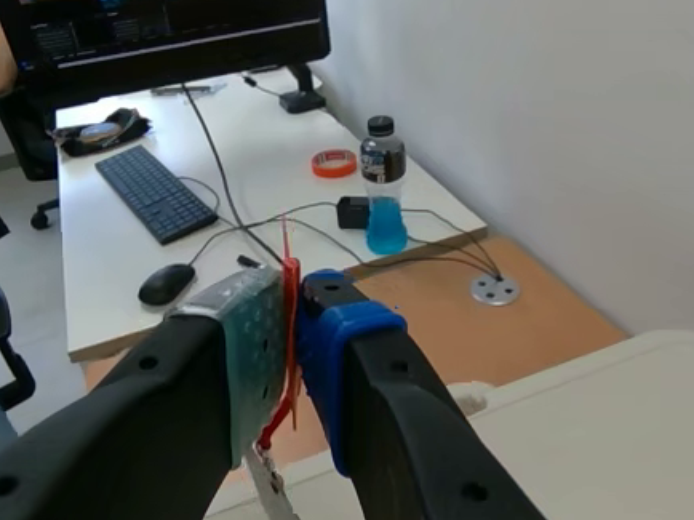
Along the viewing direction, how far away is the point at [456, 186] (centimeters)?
It's about 119.0cm away.

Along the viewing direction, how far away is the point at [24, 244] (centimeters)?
It's about 253.9cm away.

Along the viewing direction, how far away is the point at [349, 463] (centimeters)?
It's about 10.3cm away.

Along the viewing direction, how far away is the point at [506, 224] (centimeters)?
It's about 106.5cm away.

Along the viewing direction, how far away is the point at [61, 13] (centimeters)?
It's about 115.9cm away.

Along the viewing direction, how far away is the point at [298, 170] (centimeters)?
It's about 128.9cm away.

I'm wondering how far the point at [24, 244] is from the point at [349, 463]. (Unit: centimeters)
That's roughly 276.6cm.

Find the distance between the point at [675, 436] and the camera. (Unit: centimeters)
The depth is 45.0cm.

